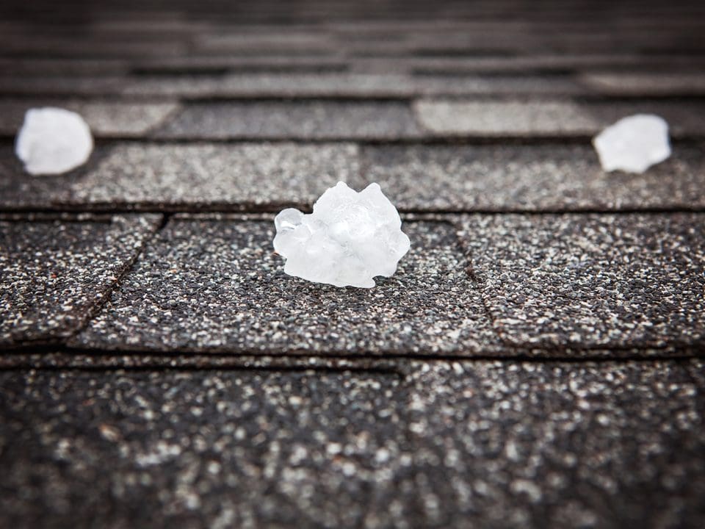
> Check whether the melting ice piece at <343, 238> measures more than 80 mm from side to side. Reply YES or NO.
NO.
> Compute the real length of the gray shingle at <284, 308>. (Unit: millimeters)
135 mm.
